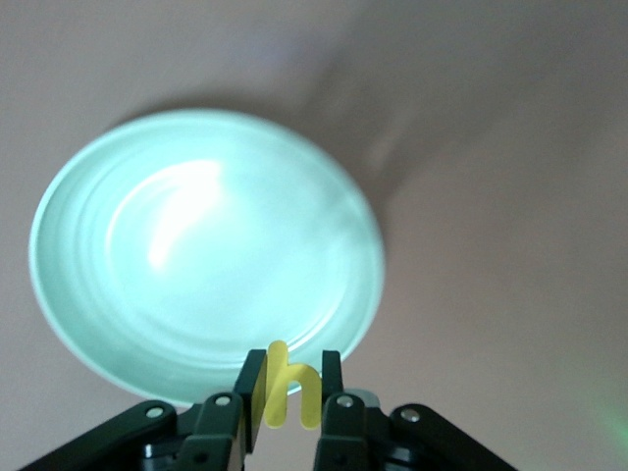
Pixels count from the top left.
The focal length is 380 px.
How much greater is the camera distance to the spot at pixel (498, 183) than to the small yellow letter at (277, 385)? A rough figure will do. Answer in a sentence.

Subtracting the depth of the small yellow letter at (277, 385) from that of the spot at pixel (498, 183) gives 9 centimeters.

How much greater is the camera distance to the spot at pixel (438, 351) than to the spot at pixel (307, 247)? A rough figure will do. Answer in a sentence.

Subtracting the depth of the spot at pixel (307, 247) from that of the spot at pixel (438, 351) gives 6 centimeters.

How much greater is the camera distance to the spot at pixel (416, 296) than to the spot at pixel (458, 160)? A rough figure will do. Answer in a sentence.

Subtracting the depth of the spot at pixel (458, 160) from that of the spot at pixel (416, 296) gives 4 centimeters.

How much greater is the camera distance to the spot at pixel (279, 290) than to the spot at pixel (47, 248)? A rough figure will do. Answer in a sentence.

Subtracting the depth of the spot at pixel (47, 248) from that of the spot at pixel (279, 290) gives 5 centimeters.

Find the depth of the green plate at (88, 294). A rough figure will do. Answer in a sentence.

By my estimate, the green plate at (88, 294) is 24 centimeters from the camera.

Estimate the distance that separates the spot at pixel (307, 247) and the small yellow letter at (277, 385). A rough figure will do. Answer in a sentence.

The distance from the spot at pixel (307, 247) to the small yellow letter at (277, 385) is 11 centimeters.

Measure the spot at pixel (416, 296) to the green plate at (88, 294), straight line. A rough figure will do. Answer in a sentence.

The vector from the spot at pixel (416, 296) to the green plate at (88, 294) has a length of 22 centimeters.

Please estimate how far the spot at pixel (438, 351) lies from the spot at pixel (279, 290). A rough figure will do. Answer in a sentence.

Measured point to point, the spot at pixel (438, 351) and the spot at pixel (279, 290) are 14 centimeters apart.

